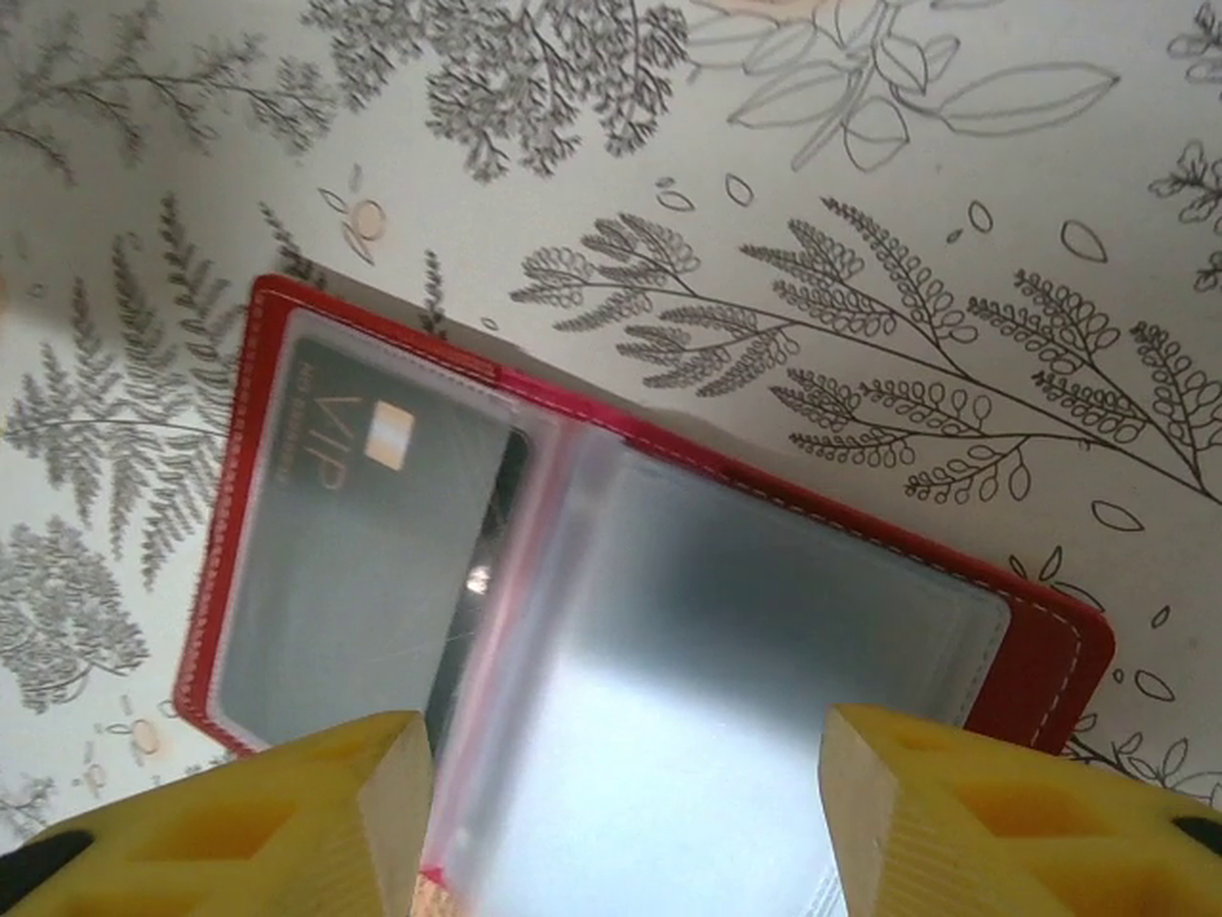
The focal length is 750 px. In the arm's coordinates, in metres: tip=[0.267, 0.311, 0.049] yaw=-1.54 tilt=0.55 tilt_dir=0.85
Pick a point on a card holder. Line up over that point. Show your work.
Card holder: pixel (1047, 661)
Spot straight below the gripper: (707, 656)
Offset right in the picture ≈ 0.049 m
Offset up in the picture ≈ 0.004 m
Picture right, in the arm's axes = (cos(yaw), sin(yaw)) = (cos(-1.54), sin(-1.54)) = (0.031, -1.000)
Picture up, in the arm's axes = (-sin(yaw), cos(yaw)) = (1.000, 0.031)
Move = offset right * picture right + offset up * picture up = 0.049 * (0.031, -1.000) + 0.004 * (1.000, 0.031) = (0.006, -0.049) m
Goal = tip + move = (0.267, 0.311) + (0.006, -0.049) = (0.273, 0.262) m
Length of the move = sqrt(0.006^2 + (-0.049)^2) = 0.049 m
Lined up to begin with (within 0.02 m)? 0.049 >= 0.02, so no
